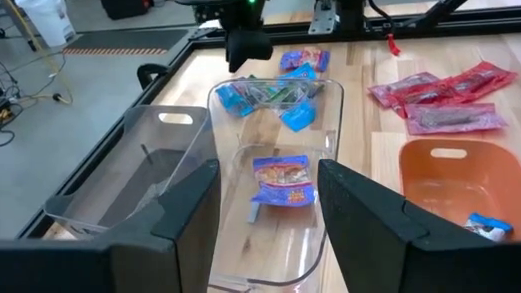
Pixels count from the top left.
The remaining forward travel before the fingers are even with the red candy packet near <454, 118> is 309 millimeters.
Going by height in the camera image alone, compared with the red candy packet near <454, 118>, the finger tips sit lower.
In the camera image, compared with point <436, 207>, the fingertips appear higher.
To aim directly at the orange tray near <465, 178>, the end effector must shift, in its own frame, down.
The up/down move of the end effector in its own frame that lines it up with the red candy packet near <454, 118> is 95 millimeters down.
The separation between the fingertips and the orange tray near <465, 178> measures 340 millimeters.
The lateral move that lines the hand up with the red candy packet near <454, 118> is 275 millimeters to the right.
